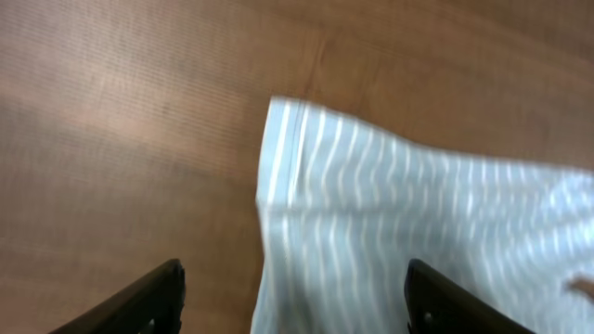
The scene depth at the spot at pixel (x=196, y=299) is 18.1 cm.
From where the picture was taken, the spot at pixel (x=73, y=195) is about 17.0 cm away.
The nearer to the camera, of the spot at pixel (x=22, y=151) and the spot at pixel (x=406, y=318), is the spot at pixel (x=22, y=151).
The image puts the spot at pixel (x=85, y=289) at a depth of 17.3 cm.
A straight line from the spot at pixel (x=22, y=151) to the spot at pixel (x=45, y=206) would be 3.3 cm long.
The z-distance from the camera to the spot at pixel (x=97, y=174) is 17.2 cm.
